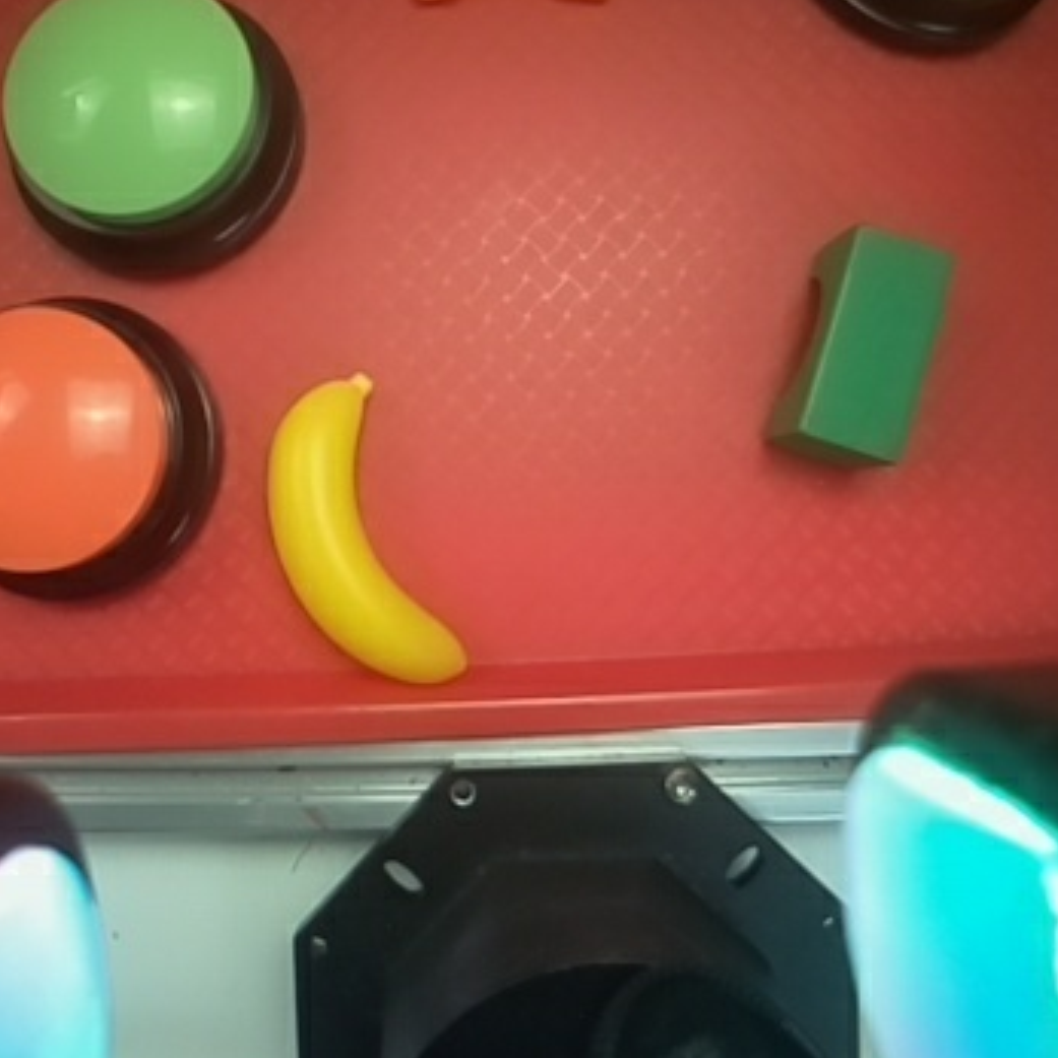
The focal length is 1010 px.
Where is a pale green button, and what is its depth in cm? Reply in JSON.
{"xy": [135, 80], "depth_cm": 26.5}
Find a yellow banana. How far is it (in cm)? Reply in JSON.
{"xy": [336, 574], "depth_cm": 27.1}
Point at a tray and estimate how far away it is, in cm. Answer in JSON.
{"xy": [562, 214], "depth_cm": 29.7}
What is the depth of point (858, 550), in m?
0.290
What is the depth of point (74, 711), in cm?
27.5
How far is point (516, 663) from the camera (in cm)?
28.8
